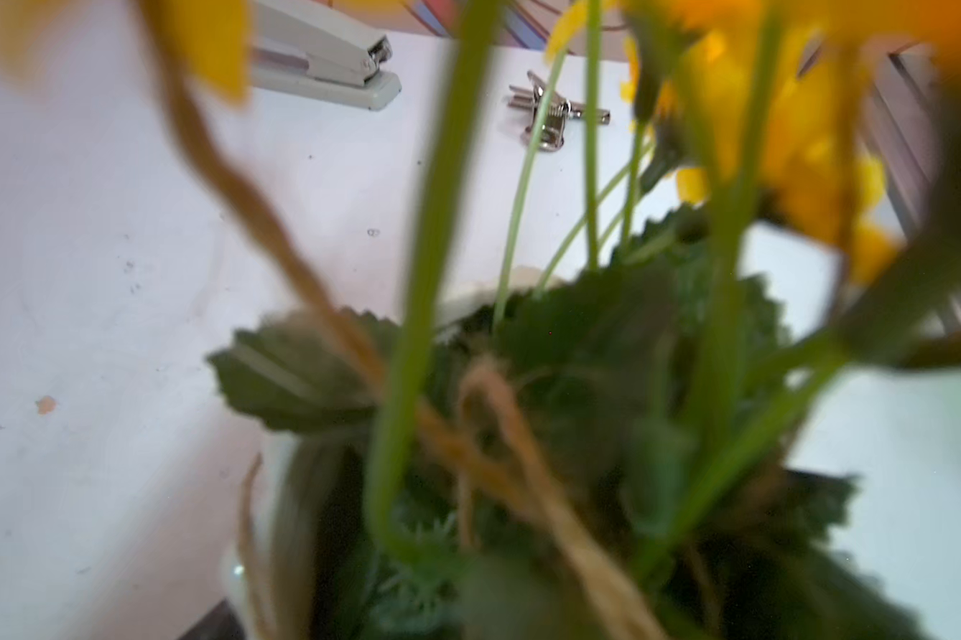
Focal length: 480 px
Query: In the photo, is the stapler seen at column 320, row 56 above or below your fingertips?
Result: The stapler seen at column 320, row 56 appears above the fingertips in the photo.
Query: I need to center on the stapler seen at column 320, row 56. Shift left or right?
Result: The answer is left.
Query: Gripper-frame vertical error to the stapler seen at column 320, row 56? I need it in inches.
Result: Move the gripper 3 inches up.
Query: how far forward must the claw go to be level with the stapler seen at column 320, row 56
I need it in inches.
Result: Still 10 inches.
